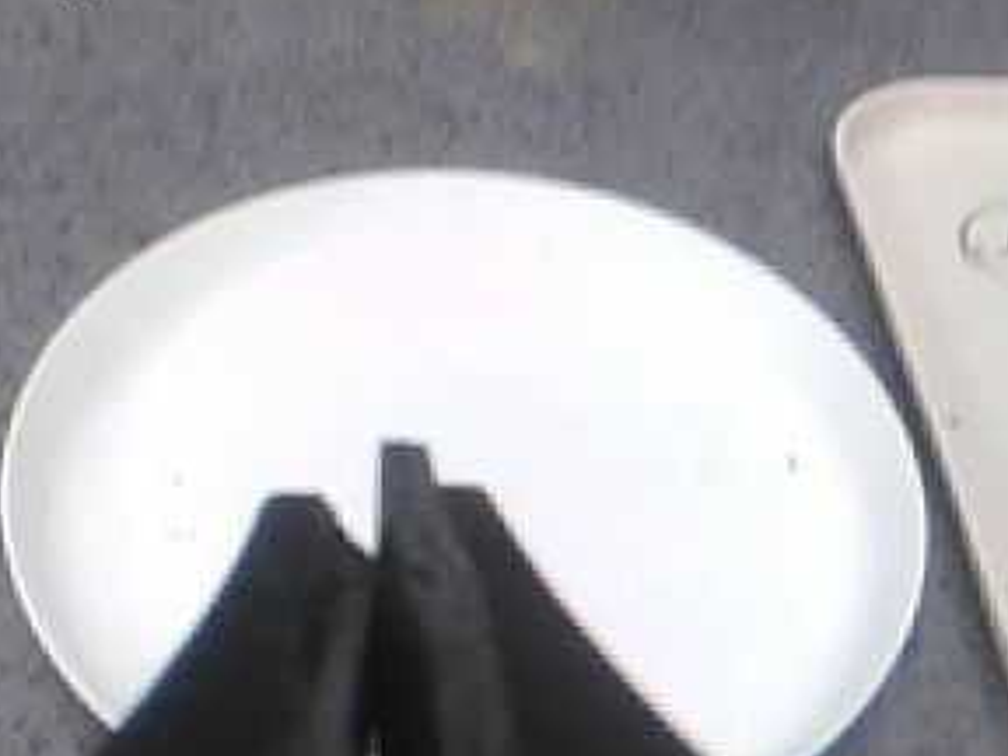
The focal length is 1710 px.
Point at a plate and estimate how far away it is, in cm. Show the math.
Pixel: (694, 456)
Edge pixels: (15, 413), (923, 517)
Apparent size = √((923 − 15)² + (517 − 413)²) = 914 px
Physical size ≈ 18.6 cm
Distance = focal length × physical size ÷ apparent size = 1710 × 18.6 ÷ 914 = 34.8 cm
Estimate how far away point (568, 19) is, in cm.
51.5
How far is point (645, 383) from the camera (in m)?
0.393
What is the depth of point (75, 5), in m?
0.520
